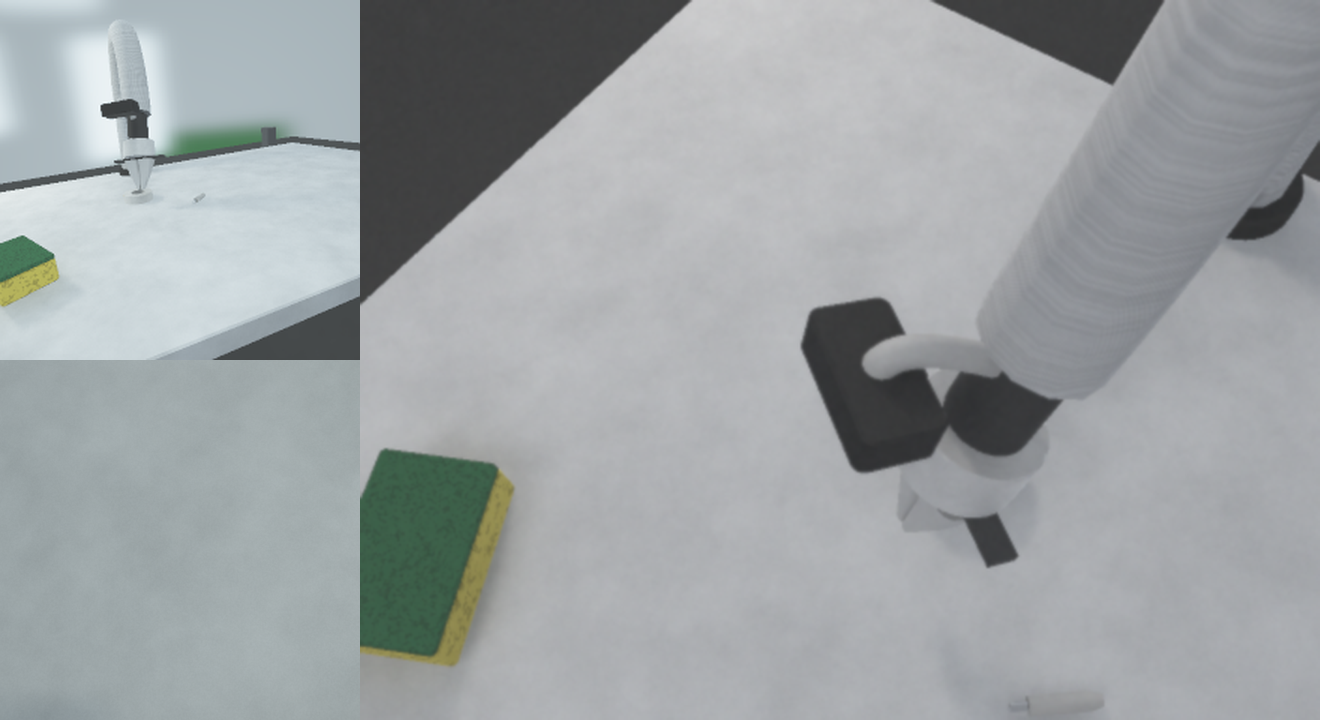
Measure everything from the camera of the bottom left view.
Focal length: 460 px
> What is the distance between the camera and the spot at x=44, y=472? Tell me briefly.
0.229 m.
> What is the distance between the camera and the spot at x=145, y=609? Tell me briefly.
0.202 m.
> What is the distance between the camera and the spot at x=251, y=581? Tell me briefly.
0.196 m.
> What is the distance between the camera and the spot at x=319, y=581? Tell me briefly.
0.190 m.
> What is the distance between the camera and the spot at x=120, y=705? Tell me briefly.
0.194 m.
